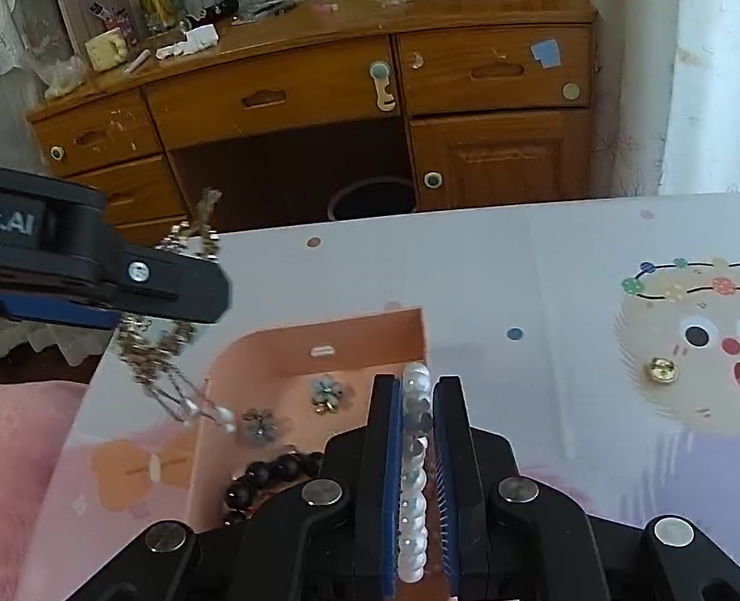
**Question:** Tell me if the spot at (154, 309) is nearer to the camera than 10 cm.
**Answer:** No.

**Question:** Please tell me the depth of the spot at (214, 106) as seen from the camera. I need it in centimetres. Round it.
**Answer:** 89 cm.

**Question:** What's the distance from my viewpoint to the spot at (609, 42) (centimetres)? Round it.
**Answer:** 70 cm.

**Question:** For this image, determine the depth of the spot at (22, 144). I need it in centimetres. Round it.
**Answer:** 100 cm.

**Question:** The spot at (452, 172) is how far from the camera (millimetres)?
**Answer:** 935 mm.

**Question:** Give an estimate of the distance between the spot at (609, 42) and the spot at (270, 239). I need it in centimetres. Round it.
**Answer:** 66 cm.

